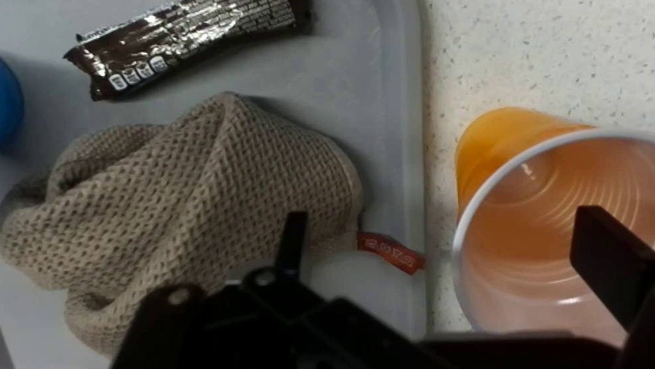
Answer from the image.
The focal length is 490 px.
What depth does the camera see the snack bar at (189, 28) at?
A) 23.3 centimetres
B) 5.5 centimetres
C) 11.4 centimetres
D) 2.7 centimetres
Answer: A)
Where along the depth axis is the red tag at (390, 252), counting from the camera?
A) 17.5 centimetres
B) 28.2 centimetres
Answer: B)
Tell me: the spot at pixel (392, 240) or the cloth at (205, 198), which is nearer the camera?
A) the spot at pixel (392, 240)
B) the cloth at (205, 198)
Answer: B)
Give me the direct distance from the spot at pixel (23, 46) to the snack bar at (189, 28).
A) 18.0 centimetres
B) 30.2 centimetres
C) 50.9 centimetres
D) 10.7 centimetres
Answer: D)
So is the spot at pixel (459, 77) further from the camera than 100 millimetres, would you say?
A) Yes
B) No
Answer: A)
